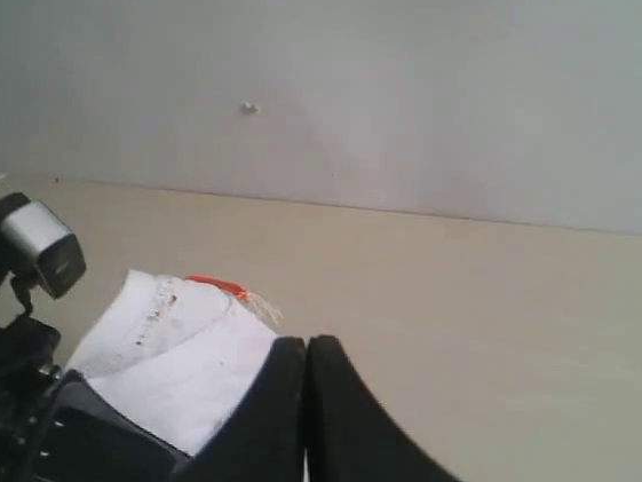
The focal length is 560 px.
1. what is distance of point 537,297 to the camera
20.3 inches
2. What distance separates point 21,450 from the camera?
9.3 inches
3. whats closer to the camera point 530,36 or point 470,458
point 470,458
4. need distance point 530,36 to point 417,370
11.5 inches
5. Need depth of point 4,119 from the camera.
33.5 inches
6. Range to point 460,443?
15.9 inches
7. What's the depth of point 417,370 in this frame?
18.5 inches
